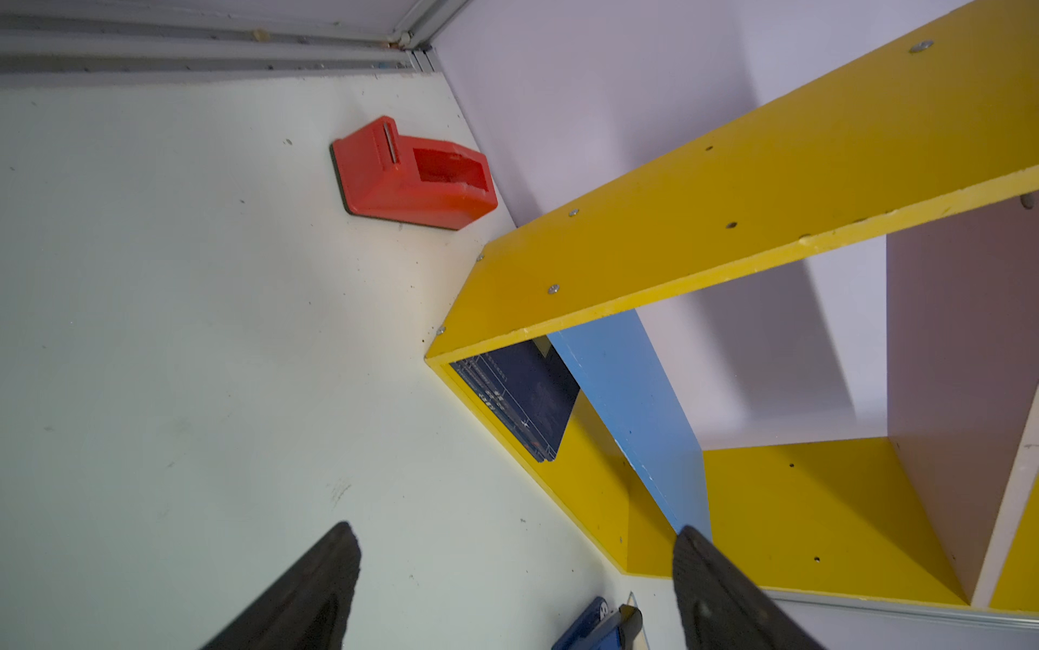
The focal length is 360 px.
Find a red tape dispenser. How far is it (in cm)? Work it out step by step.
Position in the image: (414, 175)
Opposite edges: (333, 160), (492, 183)
Size in pixels = √((492 − 333)² + (183 − 160)²) = 161 px
Physical size ≈ 15.8 cm
Depth = focal length × physical size ÷ size in pixels = 360 × 15.8 ÷ 161 = 35.3 cm
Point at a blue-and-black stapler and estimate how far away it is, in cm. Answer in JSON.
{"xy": [596, 624], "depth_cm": 49.4}
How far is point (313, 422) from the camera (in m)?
0.27
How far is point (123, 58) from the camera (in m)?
0.24
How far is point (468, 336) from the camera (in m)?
0.34
